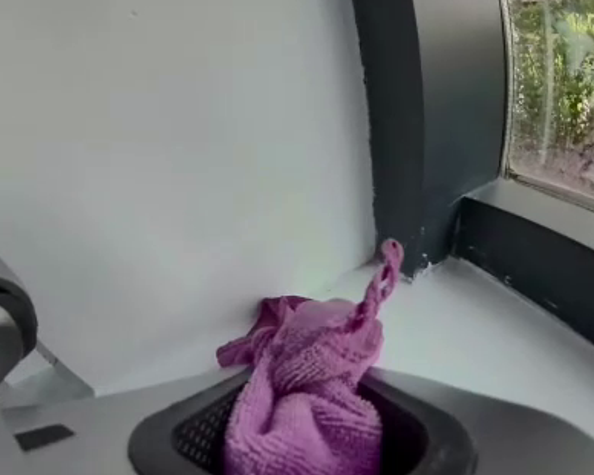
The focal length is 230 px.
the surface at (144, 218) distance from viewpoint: 11 cm
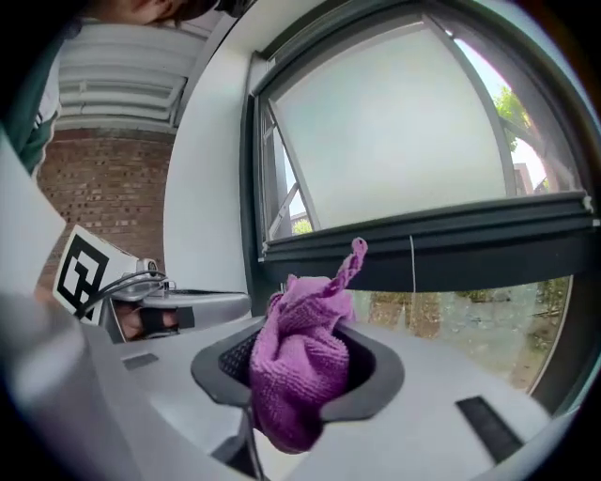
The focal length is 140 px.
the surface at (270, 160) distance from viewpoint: 53 cm
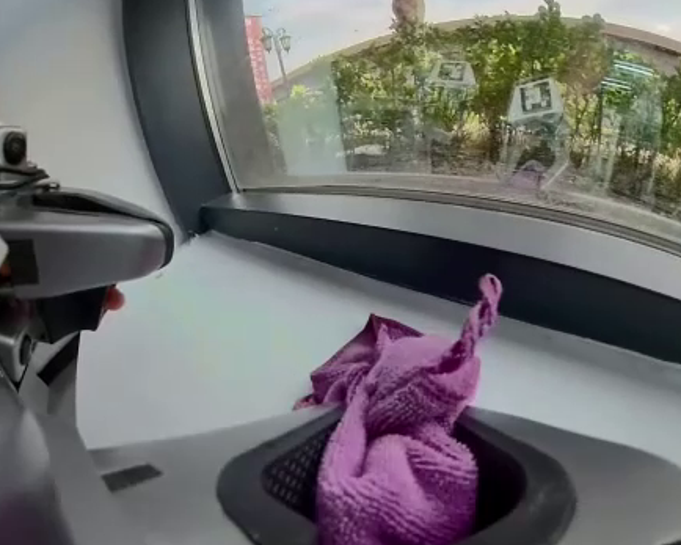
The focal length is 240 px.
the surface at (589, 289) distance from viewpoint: 8 cm
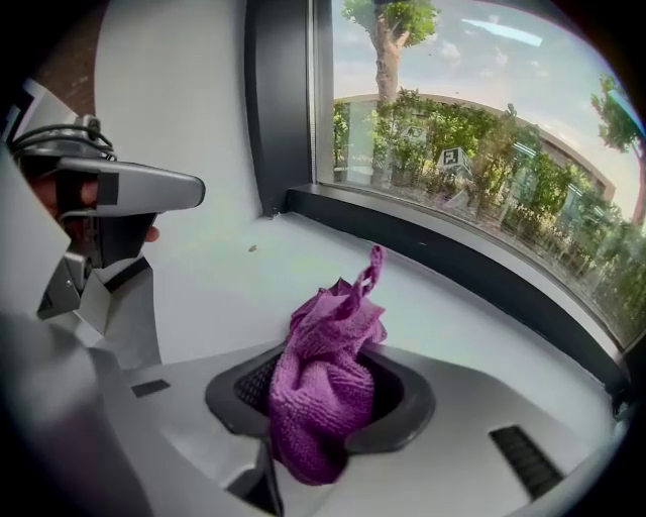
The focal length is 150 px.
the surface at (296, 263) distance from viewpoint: 20 cm
